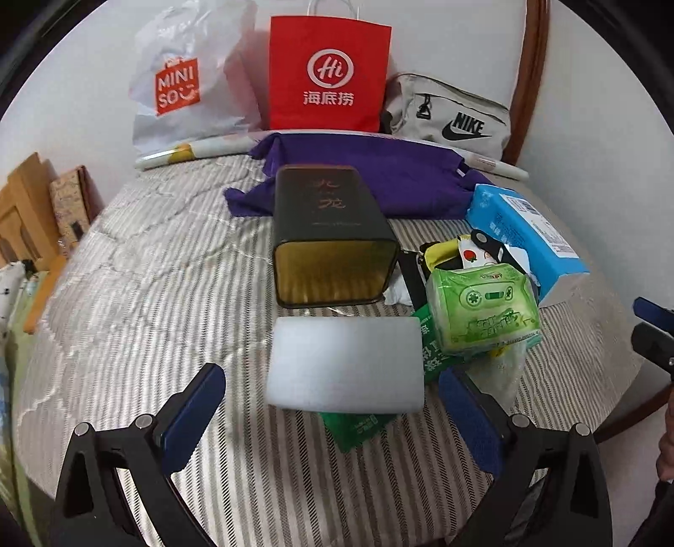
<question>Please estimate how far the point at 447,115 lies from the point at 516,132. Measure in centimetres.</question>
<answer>38.2 cm</answer>
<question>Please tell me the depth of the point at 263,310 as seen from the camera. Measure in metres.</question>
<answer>0.184 m</answer>
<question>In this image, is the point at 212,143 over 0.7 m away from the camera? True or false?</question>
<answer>False</answer>
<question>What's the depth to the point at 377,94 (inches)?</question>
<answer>15.6 in</answer>
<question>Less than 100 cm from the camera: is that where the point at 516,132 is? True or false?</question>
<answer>True</answer>
